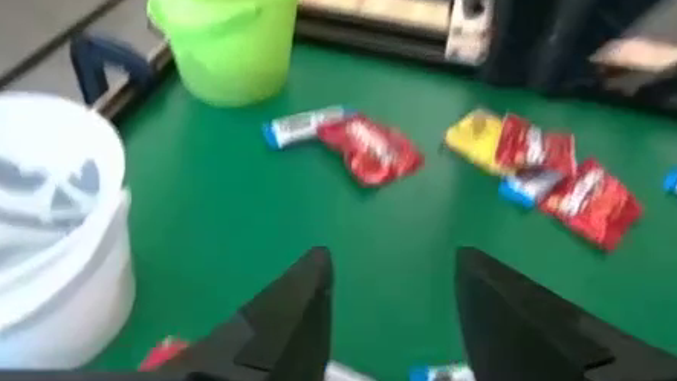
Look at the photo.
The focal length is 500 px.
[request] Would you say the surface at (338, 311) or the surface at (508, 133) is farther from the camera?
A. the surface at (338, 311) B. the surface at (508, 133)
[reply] B. the surface at (508, 133)
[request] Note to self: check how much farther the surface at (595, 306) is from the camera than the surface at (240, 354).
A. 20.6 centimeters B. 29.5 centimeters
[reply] B. 29.5 centimeters
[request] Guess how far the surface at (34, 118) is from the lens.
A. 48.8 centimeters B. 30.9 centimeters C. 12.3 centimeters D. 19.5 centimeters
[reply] B. 30.9 centimeters
